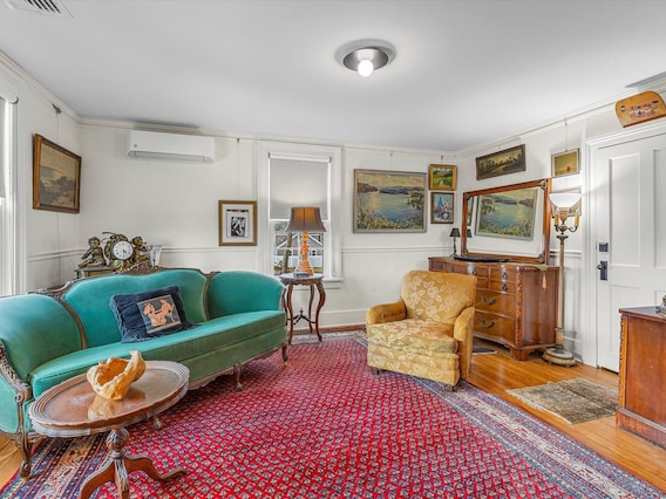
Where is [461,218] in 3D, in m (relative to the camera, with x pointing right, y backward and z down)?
(1.91, -5.22, -0.46)

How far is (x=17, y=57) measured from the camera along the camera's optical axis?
8.40ft

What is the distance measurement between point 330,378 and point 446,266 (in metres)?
2.33

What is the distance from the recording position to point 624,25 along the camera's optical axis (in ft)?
6.94

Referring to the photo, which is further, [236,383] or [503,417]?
[236,383]

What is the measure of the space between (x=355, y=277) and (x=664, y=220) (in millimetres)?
3240

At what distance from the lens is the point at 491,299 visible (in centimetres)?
394

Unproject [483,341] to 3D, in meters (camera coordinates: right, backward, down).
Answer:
(1.84, -4.28, 1.12)

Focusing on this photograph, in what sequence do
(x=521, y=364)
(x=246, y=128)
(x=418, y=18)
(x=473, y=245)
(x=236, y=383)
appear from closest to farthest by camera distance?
(x=418, y=18)
(x=236, y=383)
(x=521, y=364)
(x=246, y=128)
(x=473, y=245)

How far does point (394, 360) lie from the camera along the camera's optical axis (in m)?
3.02

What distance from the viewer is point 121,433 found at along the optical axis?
5.38 feet

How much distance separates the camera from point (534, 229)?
4043 mm

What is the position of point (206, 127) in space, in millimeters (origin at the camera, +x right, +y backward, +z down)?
(-1493, -4165, -1453)

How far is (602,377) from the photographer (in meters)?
3.15

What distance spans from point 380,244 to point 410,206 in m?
0.73

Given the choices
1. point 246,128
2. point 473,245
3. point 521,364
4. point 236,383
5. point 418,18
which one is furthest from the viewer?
point 473,245

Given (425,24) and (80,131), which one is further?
(80,131)

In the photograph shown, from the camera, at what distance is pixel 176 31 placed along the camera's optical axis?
7.21ft

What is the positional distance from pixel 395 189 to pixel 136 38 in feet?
11.7

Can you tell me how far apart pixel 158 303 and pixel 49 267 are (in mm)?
1313

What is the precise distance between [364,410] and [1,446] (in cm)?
227

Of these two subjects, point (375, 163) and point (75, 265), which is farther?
point (375, 163)

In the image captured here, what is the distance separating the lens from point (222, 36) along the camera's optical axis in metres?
2.25
